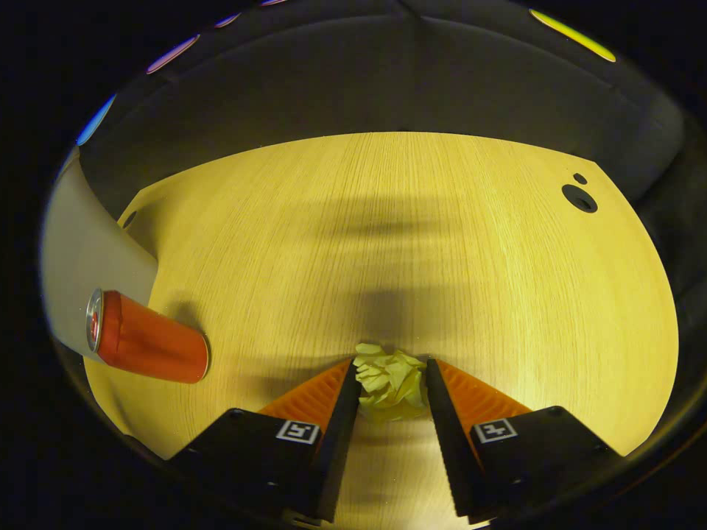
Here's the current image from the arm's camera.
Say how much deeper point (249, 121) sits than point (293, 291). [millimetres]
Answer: Close to 88 mm.
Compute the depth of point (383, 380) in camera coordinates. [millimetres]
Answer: 116 mm from the camera.
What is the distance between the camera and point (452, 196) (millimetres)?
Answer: Maybe 215 mm.
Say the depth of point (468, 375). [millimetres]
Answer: About 103 mm.
